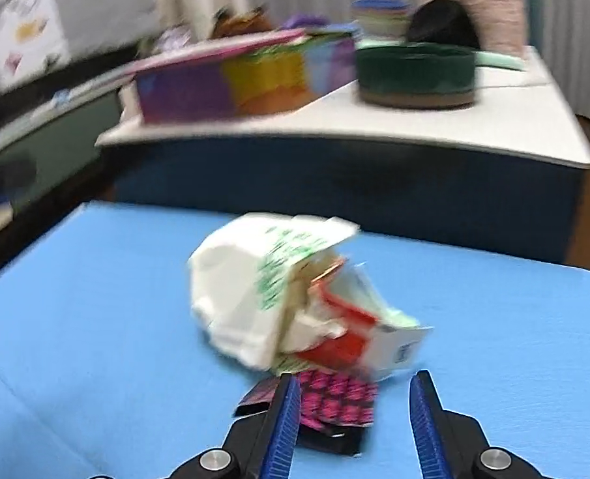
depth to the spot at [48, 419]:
0.25m
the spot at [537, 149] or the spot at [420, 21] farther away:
the spot at [420, 21]
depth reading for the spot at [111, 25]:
1.40m
